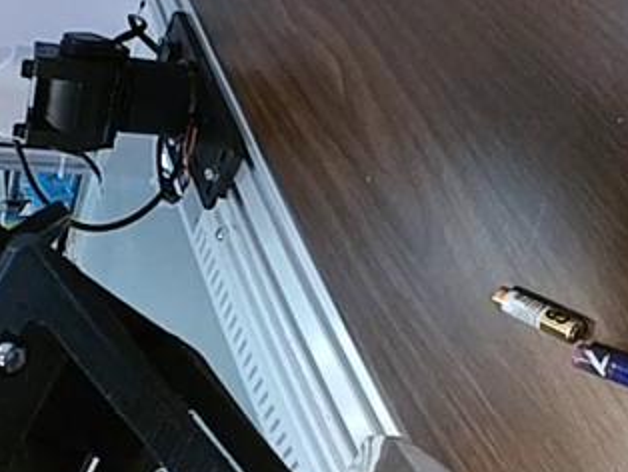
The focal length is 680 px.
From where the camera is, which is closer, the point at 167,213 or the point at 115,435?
the point at 115,435

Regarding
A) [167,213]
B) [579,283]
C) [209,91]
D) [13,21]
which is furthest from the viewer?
[13,21]

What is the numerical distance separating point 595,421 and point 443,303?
0.326ft

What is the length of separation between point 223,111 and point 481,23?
25.9 cm

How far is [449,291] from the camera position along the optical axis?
32.3cm

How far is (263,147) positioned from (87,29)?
14.24 inches

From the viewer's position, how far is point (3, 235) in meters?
0.16

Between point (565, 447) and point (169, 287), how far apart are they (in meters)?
0.43

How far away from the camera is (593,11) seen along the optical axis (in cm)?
24.7

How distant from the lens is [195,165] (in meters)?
0.55

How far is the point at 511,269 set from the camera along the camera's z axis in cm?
28.9

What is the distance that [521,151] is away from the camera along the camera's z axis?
283 mm

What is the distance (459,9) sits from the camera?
1.025 feet

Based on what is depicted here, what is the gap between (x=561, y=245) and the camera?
0.874 feet

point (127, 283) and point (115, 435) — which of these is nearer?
point (115, 435)

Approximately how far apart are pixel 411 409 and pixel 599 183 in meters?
0.16

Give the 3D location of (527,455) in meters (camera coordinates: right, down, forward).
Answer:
(0.092, 0.098, 0.280)

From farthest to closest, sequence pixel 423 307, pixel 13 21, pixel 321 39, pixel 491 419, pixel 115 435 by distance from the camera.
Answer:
pixel 13 21
pixel 321 39
pixel 423 307
pixel 491 419
pixel 115 435

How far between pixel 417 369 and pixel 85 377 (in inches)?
8.23

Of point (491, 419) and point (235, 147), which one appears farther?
point (235, 147)

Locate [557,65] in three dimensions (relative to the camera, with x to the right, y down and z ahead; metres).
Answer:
(0.101, -0.070, 0.265)

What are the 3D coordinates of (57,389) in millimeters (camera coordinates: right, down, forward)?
(-66, 40, 165)

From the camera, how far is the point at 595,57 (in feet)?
0.81
